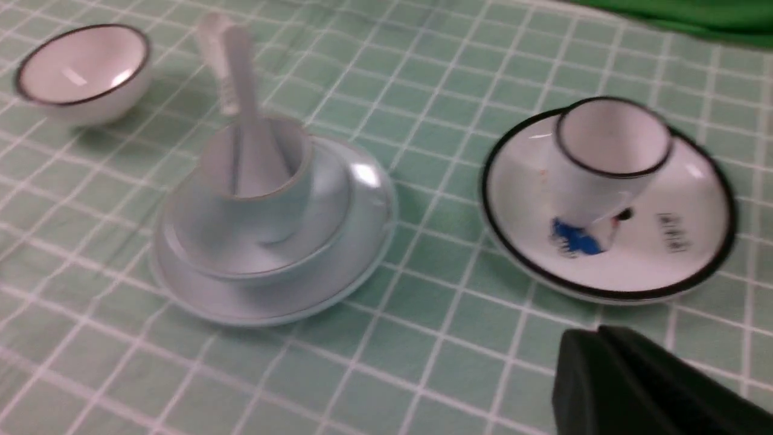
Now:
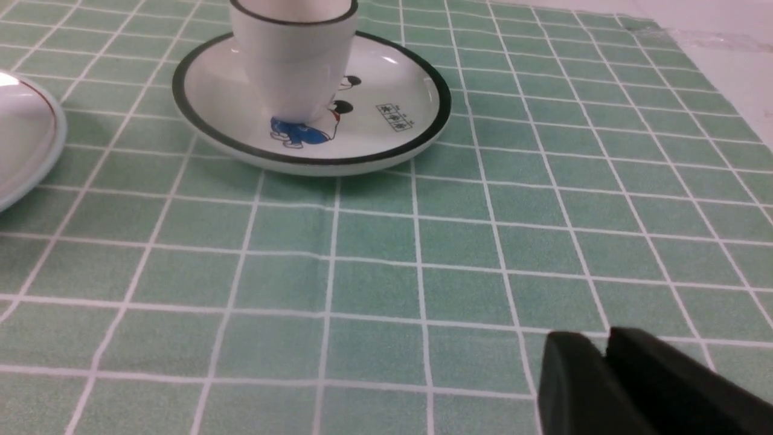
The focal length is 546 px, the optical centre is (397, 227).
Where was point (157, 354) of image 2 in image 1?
out of view
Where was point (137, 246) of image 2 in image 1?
[432, 334]
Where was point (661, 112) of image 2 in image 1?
out of view
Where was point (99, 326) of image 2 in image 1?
[402, 406]
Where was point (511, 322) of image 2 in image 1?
out of view
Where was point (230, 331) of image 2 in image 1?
out of view
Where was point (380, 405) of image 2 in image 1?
out of view
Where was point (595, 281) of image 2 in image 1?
out of view
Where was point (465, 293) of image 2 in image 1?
out of view
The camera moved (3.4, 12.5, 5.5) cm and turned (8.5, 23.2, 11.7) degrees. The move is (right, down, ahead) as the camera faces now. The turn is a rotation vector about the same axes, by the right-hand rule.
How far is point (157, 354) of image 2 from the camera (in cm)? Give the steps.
Same point in image 1: out of view, so can't triangulate
Estimated depth ≈ 24.3 cm
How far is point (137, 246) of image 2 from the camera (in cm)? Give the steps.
Same point in image 1: (432, 334)
Lens distortion: small
Without the rotation = (432, 334) rotated by (-8.5, -23.2, -11.7) degrees = (234, 443)
Disparity in y = 443 − 246 = 197 px
Pixels from centre = 443 − 227 = 216 px
Depth = (focal length × move down − pixels from centre × move ahead) ÷ disparity = (546 × 12.5 − 216 × 5.5) ÷ 197 = (6825 − 1188) ÷ 197 = 5637 ÷ 197 = 28.6 cm
